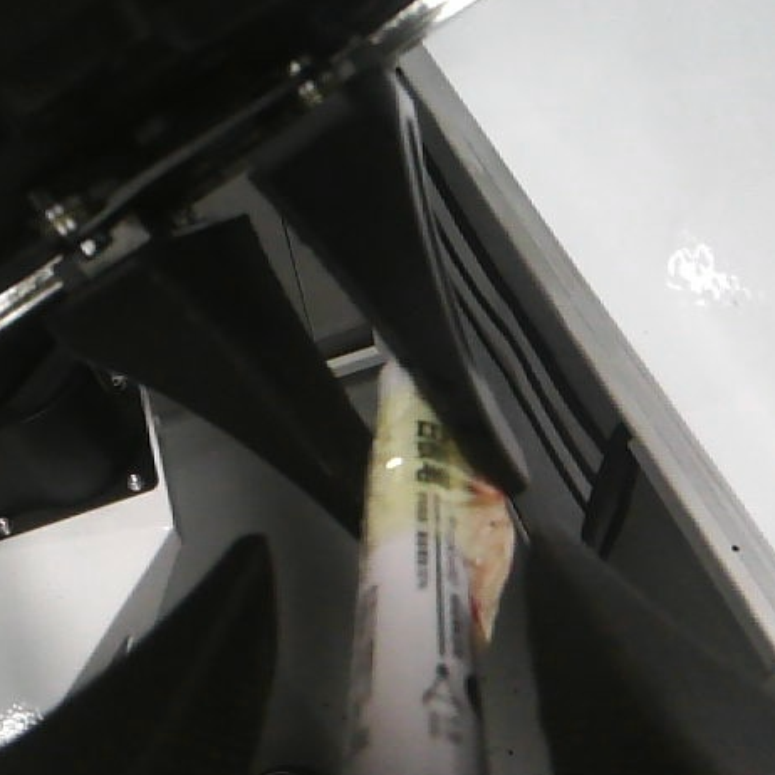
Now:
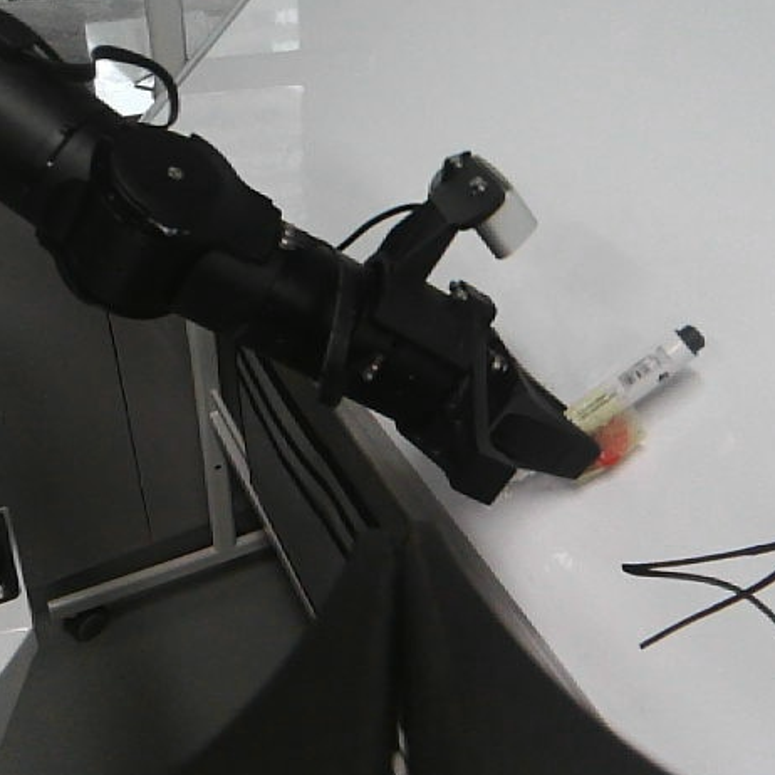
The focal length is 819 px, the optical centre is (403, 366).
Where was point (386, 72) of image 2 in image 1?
out of view
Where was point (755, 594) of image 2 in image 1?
out of view
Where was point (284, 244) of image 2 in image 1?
moved
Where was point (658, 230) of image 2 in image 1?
out of view
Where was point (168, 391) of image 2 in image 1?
hidden
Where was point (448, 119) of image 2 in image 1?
out of view
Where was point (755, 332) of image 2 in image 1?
out of view
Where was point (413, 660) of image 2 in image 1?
on the gripper
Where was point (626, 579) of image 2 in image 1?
out of view
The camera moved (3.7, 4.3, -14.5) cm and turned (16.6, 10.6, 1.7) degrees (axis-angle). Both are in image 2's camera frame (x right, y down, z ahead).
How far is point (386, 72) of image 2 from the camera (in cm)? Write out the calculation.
Match in image 1: out of view, so can't triangulate
Estimated depth: about 64.9 cm
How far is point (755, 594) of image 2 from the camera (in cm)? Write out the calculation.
Match in image 1: out of view, so can't triangulate
Estimated depth: about 34.7 cm
